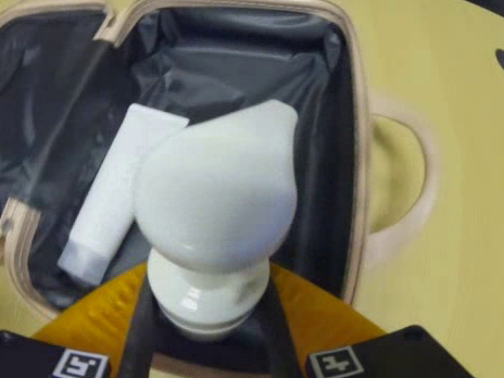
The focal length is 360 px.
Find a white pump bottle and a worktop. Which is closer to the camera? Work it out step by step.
White pump bottle: pixel (214, 209), depth ≈ 7.8 cm
Worktop: pixel (464, 198), depth ≈ 27.4 cm
Compare the depths: 7.8 < 27.4
Closer: white pump bottle
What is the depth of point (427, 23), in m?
0.382
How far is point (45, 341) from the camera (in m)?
0.085
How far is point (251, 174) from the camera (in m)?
0.082
